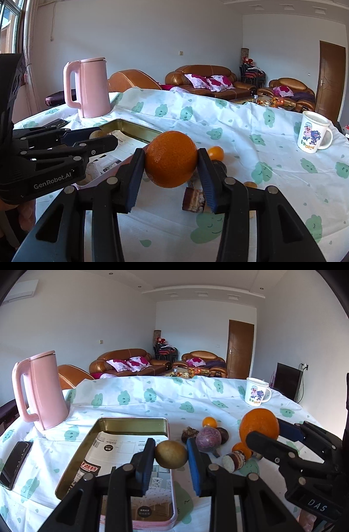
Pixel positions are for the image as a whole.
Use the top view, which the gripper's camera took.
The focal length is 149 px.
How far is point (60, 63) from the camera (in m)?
1.794
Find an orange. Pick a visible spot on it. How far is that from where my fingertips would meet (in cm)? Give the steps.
Where the fingertips would meet: pixel (171, 154), depth ≈ 12.9 cm
Orange: pixel (171, 159), depth ≈ 10.1 cm
Ahead = object depth - fingertip depth = 10.1 - 12.9 = -2.8 cm
Right of the fingertips ≈ 0.0 cm
Down from the fingertips ≈ -0.5 cm
Total distance = √(ahead² + right² + down²) = √((-2.8)² + 0.0² + (-0.5)²) = 2.8 cm
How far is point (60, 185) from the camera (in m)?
0.075
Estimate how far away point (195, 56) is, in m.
3.199
